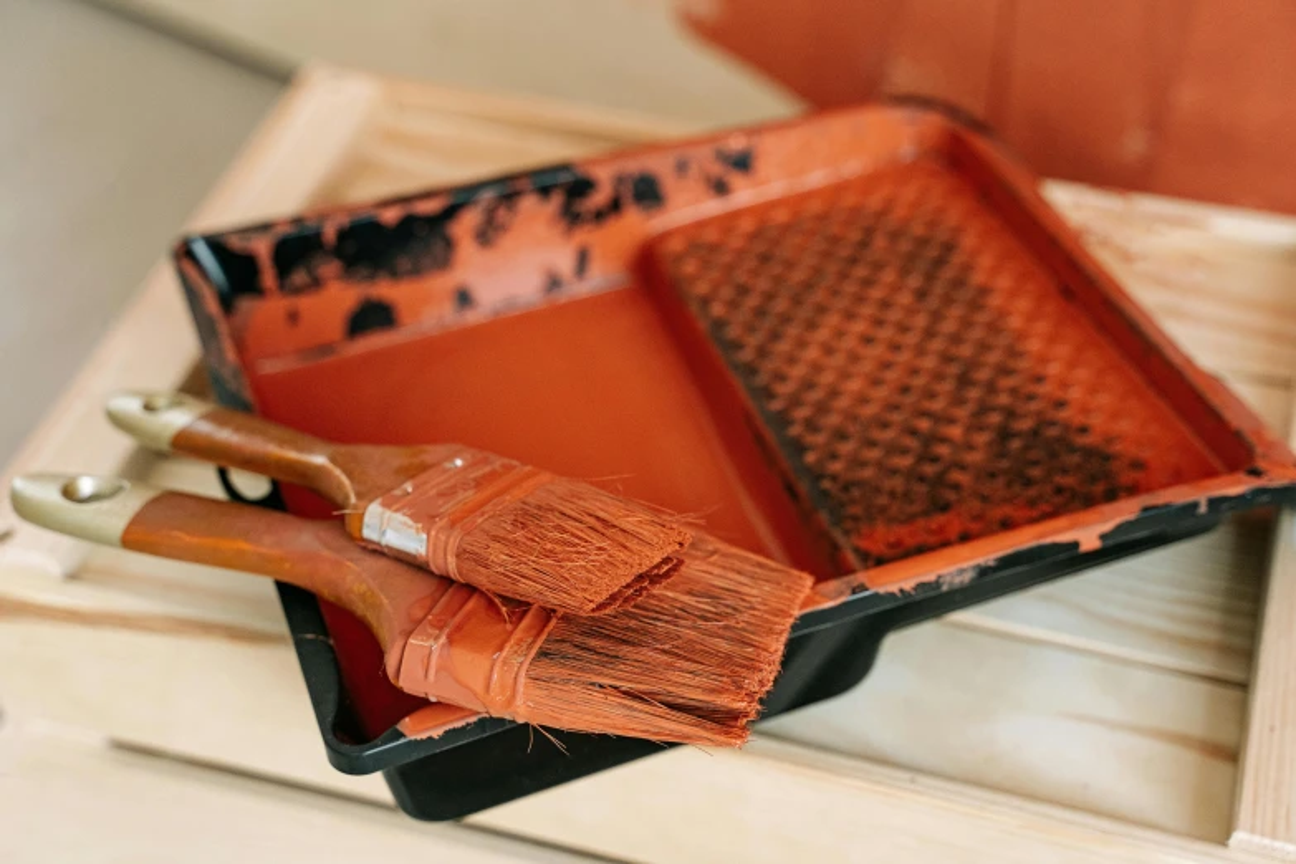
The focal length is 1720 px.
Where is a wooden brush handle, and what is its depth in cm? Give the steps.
Pixel: (235, 545)
Edges: (14, 482), (434, 598)
Span in pixels = √((434 - 14)² + (598 - 482)²) = 436 px
Actual span ≈ 14.6 cm
Distance from the camera = focal length · actual span / span in pixels = 1720 · 14.6 / 436 = 57.6 cm
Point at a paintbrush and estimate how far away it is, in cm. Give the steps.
Pixel: (467, 628)
Edges: (17, 502), (772, 681)
Span in pixels = √((772 - 17)² + (681 - 502)²) = 776 px
Actual span ≈ 23.7 cm
Distance from the camera = focal length · actual span / span in pixels = 1720 · 23.7 / 776 = 52.5 cm
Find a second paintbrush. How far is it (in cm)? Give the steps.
Pixel: (441, 507)
Edges: (108, 408), (674, 571)
Span in pixels = √((674 - 108)² + (571 - 408)²) = 589 px
Actual span ≈ 18.6 cm
Distance from the camera = focal length · actual span / span in pixels = 1720 · 18.6 / 589 = 54.3 cm
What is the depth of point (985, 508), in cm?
63.7
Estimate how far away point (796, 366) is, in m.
0.707
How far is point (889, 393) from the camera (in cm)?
69.5
